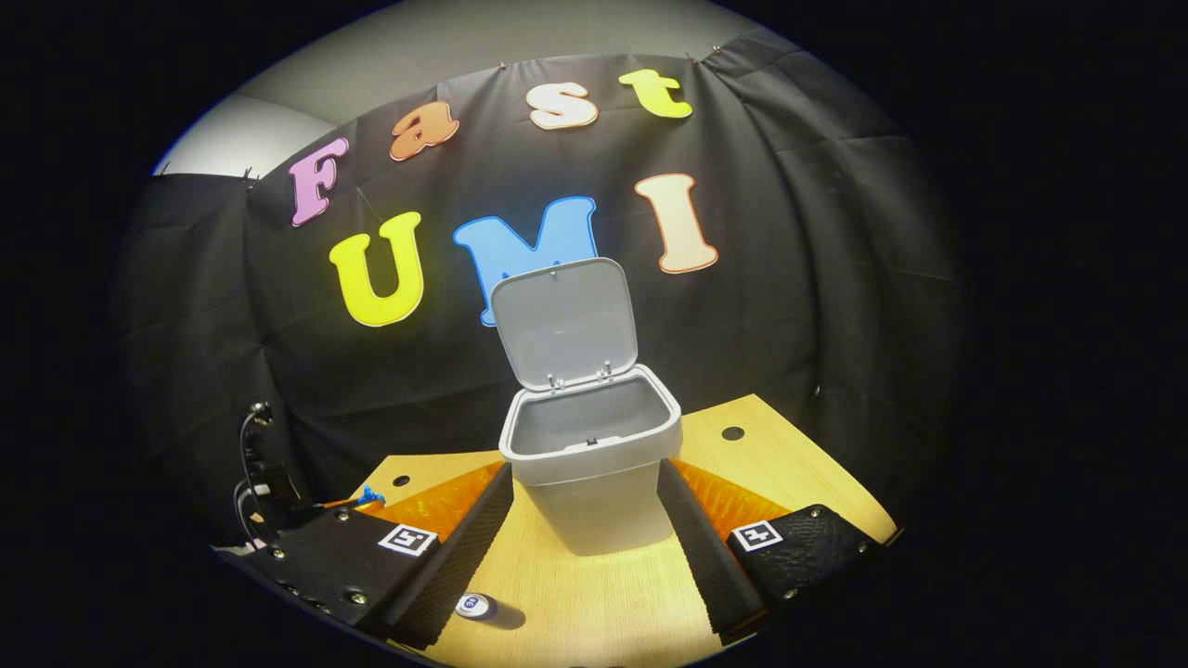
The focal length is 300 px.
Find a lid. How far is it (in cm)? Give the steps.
Position in the image: (559, 304)
Edges: (501, 338), (631, 309)
Size in pixels = sqrt((631 - 501)**2 + (338 - 309)**2) = 133 px
Physical size ~ 19.1 cm
Depth = focal length * physical size / size in pixels = 300 * 19.1 / 133 = 43.1 cm
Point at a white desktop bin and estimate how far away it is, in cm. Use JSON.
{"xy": [591, 425], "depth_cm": 46.6}
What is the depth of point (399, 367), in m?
0.71
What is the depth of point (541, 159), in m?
0.64
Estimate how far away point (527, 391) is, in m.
0.45
